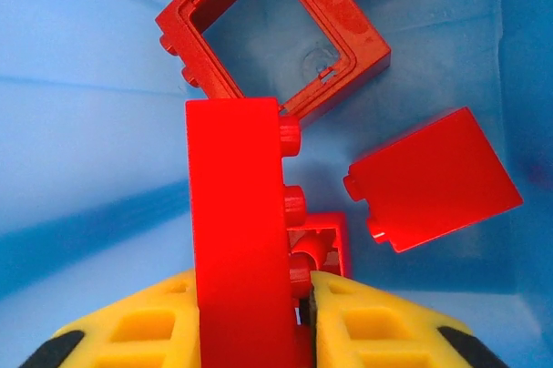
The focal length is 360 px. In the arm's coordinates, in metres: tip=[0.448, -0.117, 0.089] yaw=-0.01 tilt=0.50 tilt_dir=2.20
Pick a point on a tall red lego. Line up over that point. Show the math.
Tall red lego: pixel (239, 228)
Going straight down, the gripper lands at: (259, 291)
Offset right in the picture: about 0.004 m
Offset up in the picture: about 0.023 m
Picture right, in the arm's axes = (cos(yaw), sin(yaw)) = (cos(-0.01), sin(-0.01)) = (1.000, -0.010)
Picture up, in the arm's axes = (-sin(yaw), cos(yaw)) = (0.010, 1.000)
Move = offset right * picture right + offset up * picture up = 0.004 * (1.000, -0.010) + 0.023 * (0.010, 1.000) = (0.004, 0.023) m
New position = tip + move = (0.448, -0.117) + (0.004, 0.023) = (0.452, -0.094) m
Distance to move = sqrt(0.004^2 + 0.023^2) = 0.023 m
Lined up already (within 0.02 m)? 0.023 >= 0.02, so no
